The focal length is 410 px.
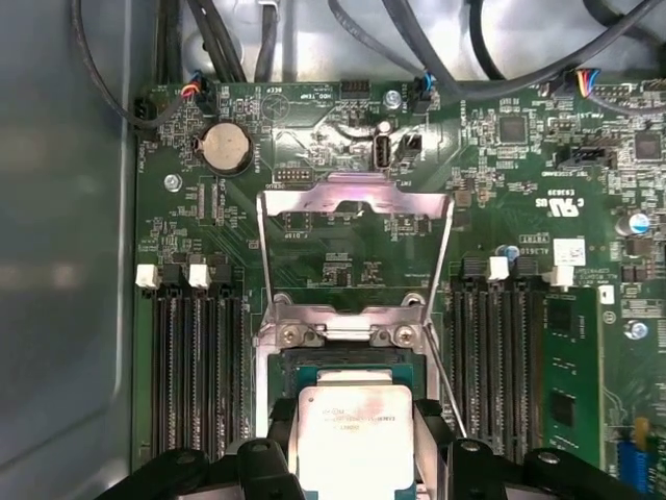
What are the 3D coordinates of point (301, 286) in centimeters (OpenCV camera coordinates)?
(-1.2, 1.4, 17.4)

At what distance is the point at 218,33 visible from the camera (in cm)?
18.9

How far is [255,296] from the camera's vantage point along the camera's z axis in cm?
17.4

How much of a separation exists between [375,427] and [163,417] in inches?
3.43

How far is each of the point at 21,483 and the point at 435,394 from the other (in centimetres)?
14.1

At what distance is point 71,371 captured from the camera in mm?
137

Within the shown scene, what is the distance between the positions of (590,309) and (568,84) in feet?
0.30

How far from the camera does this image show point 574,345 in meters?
0.15

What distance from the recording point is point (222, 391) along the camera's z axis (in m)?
0.17

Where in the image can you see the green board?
(500, 208)

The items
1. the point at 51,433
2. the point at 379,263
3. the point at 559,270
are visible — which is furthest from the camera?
the point at 379,263

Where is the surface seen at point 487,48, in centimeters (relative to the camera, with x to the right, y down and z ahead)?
(7.4, -9.7, 19.2)

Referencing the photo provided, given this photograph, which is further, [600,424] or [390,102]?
[390,102]

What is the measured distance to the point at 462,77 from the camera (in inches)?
7.53

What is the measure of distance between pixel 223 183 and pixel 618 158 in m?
0.17

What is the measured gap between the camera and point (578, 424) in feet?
0.47

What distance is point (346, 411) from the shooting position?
0.15 m

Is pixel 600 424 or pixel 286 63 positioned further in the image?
pixel 286 63

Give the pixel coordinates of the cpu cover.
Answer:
[354, 194]
